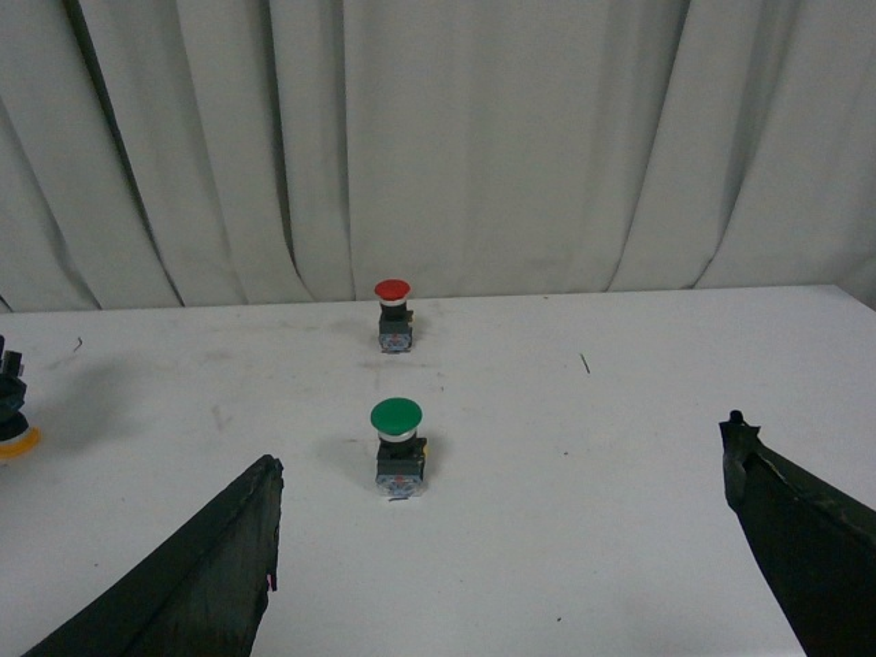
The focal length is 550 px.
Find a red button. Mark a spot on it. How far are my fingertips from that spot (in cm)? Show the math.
Where the fingertips would meet: at (482, 457), depth ≈ 10.0 cm
Red button: at (393, 288), depth ≈ 58.7 cm
Ahead = object depth - fingertip depth = 58.7 - 10.0 = 48.7 cm
Right of the fingertips ≈ -5.7 cm
Down from the fingertips ≈ -7.3 cm
Straight-line distance = √(ahead² + right² + down²) = √(48.7² + (-5.7)² + (-7.3)²) = 49.6 cm
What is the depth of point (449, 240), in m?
0.667
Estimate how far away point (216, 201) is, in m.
0.628
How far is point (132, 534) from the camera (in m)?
0.413
